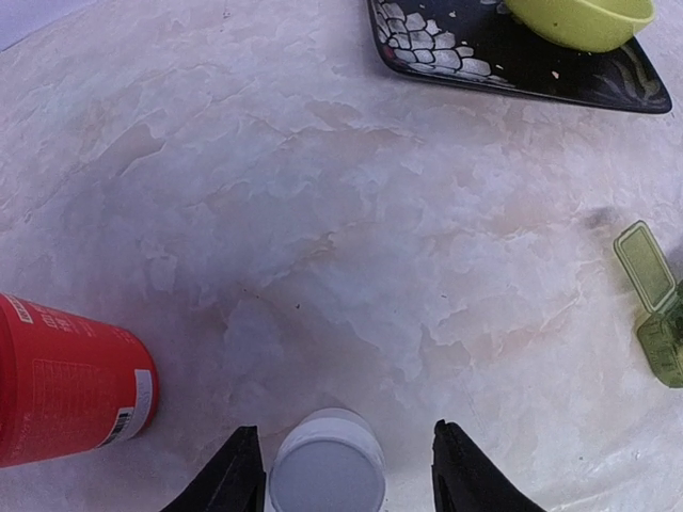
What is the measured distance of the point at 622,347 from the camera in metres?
0.144

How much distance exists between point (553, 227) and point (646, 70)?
147 millimetres

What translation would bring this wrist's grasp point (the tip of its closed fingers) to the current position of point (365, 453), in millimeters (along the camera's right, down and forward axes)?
(4, -3, -11)

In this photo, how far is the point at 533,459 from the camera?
0.131 meters

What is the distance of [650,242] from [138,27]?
34.9 cm

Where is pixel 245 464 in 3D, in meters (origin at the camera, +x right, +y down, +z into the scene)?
(-0.024, 0.052, 0.082)

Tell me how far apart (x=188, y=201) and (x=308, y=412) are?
0.360ft

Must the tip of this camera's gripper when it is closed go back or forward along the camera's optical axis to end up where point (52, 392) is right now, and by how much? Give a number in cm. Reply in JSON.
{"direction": "back", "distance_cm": 1.9}

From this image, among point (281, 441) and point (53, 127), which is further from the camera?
point (53, 127)

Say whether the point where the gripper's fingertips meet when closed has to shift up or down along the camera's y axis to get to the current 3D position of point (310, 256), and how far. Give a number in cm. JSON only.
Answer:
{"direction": "up", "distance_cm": 5.1}

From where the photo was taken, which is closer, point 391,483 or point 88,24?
point 391,483

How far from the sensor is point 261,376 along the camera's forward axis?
144 millimetres

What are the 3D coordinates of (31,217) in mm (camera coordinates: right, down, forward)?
(-183, -23, 168)

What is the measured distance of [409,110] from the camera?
0.182 metres

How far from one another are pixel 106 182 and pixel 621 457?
0.297m

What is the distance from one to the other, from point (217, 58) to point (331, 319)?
168 millimetres

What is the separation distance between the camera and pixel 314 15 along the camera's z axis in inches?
8.17

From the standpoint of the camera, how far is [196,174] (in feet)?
0.564

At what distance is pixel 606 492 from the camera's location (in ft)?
0.402

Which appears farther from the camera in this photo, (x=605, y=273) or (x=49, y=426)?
(x=605, y=273)

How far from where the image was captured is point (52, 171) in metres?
0.177

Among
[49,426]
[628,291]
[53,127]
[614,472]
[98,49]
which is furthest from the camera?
[98,49]

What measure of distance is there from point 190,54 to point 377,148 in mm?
136

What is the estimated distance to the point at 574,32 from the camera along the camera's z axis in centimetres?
15.9

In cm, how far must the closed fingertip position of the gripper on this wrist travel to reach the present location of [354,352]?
5.4

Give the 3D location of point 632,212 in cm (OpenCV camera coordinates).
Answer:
(16.0, -2.4, 16.5)

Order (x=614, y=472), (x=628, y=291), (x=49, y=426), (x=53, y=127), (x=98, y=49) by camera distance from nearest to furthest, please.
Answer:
(x=49, y=426) → (x=614, y=472) → (x=628, y=291) → (x=53, y=127) → (x=98, y=49)
